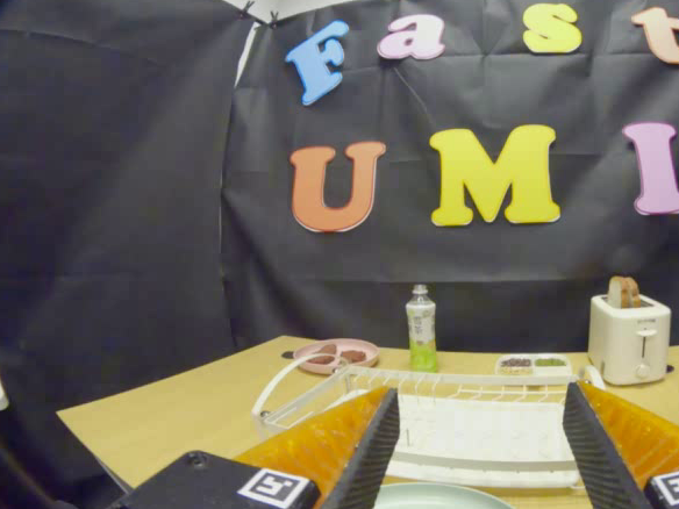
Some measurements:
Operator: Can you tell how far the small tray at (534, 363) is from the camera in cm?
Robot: 69.6
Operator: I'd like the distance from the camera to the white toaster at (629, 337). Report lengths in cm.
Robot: 47.8
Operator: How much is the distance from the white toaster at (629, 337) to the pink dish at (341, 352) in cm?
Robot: 63.0
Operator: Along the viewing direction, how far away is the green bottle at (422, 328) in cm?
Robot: 74.0
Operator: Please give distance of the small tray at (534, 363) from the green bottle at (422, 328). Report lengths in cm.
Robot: 26.2
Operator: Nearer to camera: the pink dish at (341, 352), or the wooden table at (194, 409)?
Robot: wooden table
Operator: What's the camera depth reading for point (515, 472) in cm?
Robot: 29.8
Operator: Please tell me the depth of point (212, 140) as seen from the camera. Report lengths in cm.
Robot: 117.5
